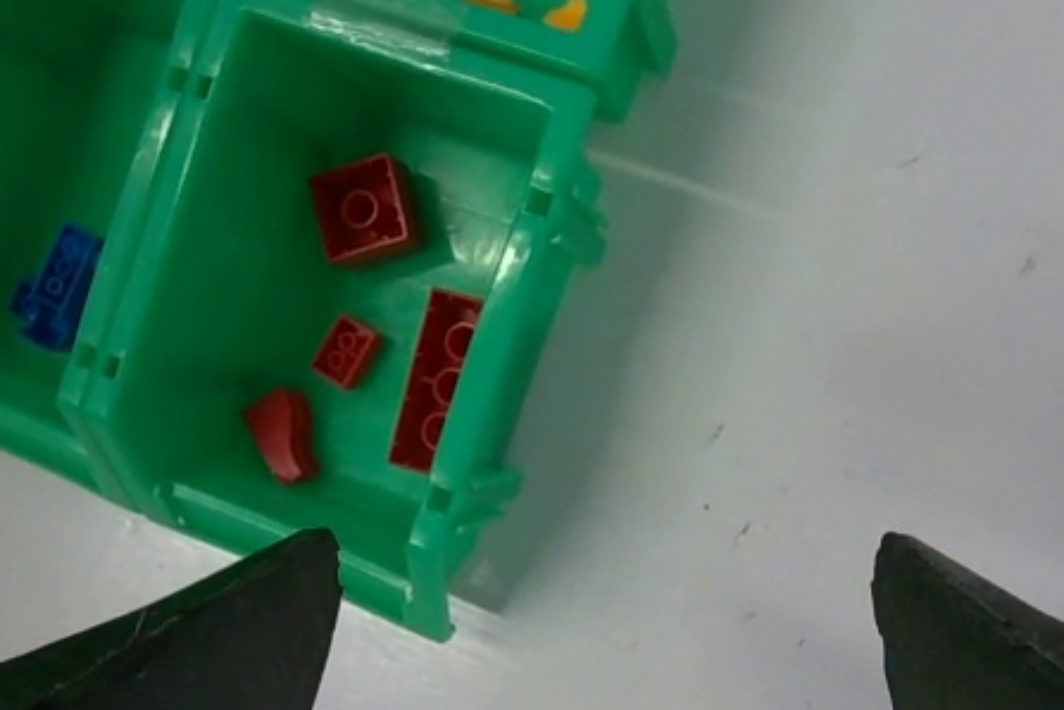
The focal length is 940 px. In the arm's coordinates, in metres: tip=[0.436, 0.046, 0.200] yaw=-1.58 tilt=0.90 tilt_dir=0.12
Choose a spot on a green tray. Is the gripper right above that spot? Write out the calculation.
Green tray: pixel (63, 72)
Spot straight below the gripper: (710, 499)
Gap right in the picture ≈ -0.251 m
Gap up in the picture ≈ 0.165 m
Picture right, in the arm's axes = (cos(yaw), sin(yaw)) = (cos(-1.58), sin(-1.58)) = (-0.009, -1.000)
Picture up, in the arm's axes = (-sin(yaw), cos(yaw)) = (1.000, -0.009)
Move = gap right * picture right + gap up * picture up = -0.251 * (-0.009, -1.000) + 0.165 * (1.000, -0.009) = (0.167, 0.250) m
Goal = tip + move = (0.436, 0.046) + (0.167, 0.250) = (0.603, 0.296) m
Distance to move = sqrt(0.167^2 + 0.250^2) = 0.301 m
Lined up (within 0.02 m)? 0.301 >= 0.02, so no
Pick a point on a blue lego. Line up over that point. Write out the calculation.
Blue lego: pixel (48, 301)
Spot straight below the gripper: (710, 499)
Gap right in the picture ≈ -0.248 m
Gap up in the picture ≈ 0.074 m
Picture right, in the arm's axes = (cos(yaw), sin(yaw)) = (cos(-1.58), sin(-1.58)) = (-0.009, -1.000)
Picture up, in the arm's axes = (-sin(yaw), cos(yaw)) = (1.000, -0.009)
Move = gap right * picture right + gap up * picture up = -0.248 * (-0.009, -1.000) + 0.074 * (1.000, -0.009) = (0.076, 0.247) m
Goal = tip + move = (0.436, 0.046) + (0.076, 0.247) = (0.512, 0.293) m
Distance to move = sqrt(0.076^2 + 0.247^2) = 0.258 m
Lined up before moving (within 0.02 m)? 0.258 >= 0.02, so no
